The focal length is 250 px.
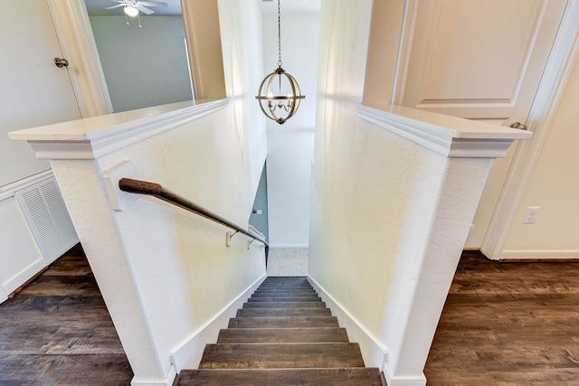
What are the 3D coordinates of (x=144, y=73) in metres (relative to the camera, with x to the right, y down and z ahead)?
(-2.58, -2.13, 4.54)

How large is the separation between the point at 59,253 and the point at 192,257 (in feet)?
5.31

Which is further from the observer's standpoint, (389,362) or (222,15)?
(222,15)

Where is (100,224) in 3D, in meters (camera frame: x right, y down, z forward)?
(-0.55, 0.09, 0.74)

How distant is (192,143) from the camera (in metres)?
1.24

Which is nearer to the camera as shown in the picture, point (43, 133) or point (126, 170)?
point (43, 133)

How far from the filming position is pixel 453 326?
1438 millimetres

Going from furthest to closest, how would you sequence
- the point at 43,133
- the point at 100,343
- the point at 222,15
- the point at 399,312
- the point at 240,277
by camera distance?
the point at 240,277 → the point at 222,15 → the point at 100,343 → the point at 399,312 → the point at 43,133

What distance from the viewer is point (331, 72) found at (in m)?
2.33

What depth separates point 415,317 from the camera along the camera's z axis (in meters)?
0.95

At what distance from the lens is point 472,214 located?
0.77m

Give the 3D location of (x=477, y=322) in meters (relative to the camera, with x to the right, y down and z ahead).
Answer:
(1.08, 0.75, 1.47)

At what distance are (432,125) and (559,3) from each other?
1520 millimetres

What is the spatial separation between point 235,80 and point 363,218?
153 cm

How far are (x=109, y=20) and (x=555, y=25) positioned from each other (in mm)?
5673

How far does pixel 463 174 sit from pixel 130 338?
1.27 m

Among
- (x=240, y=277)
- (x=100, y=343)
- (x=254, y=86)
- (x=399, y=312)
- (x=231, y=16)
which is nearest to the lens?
(x=399, y=312)

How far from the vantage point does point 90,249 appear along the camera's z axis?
78cm

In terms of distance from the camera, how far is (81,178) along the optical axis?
2.25 feet

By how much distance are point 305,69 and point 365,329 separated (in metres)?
4.43

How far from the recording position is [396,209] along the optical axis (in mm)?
996

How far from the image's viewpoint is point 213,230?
1604mm
